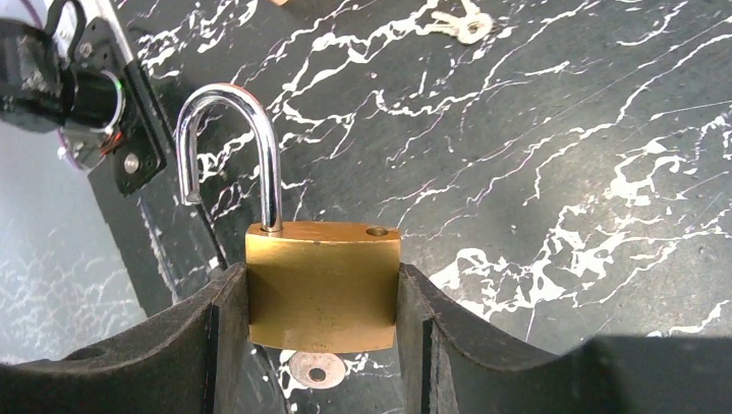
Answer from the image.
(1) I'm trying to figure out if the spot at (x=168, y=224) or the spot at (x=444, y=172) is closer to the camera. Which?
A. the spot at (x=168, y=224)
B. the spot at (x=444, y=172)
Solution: B. the spot at (x=444, y=172)
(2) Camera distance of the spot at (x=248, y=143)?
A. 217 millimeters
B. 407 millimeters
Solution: B. 407 millimeters
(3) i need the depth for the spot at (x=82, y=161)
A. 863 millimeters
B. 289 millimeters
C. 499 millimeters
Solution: C. 499 millimeters
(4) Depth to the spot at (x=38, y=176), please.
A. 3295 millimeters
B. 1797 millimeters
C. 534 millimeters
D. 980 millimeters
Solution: C. 534 millimeters
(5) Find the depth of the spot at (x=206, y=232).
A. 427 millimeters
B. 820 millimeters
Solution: A. 427 millimeters
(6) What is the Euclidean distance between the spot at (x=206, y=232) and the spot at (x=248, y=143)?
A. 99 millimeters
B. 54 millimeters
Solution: A. 99 millimeters
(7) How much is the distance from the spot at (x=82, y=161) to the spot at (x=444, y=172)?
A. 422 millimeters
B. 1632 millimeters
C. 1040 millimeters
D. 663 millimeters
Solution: A. 422 millimeters
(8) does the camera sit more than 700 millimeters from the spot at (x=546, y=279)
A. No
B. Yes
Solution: A. No
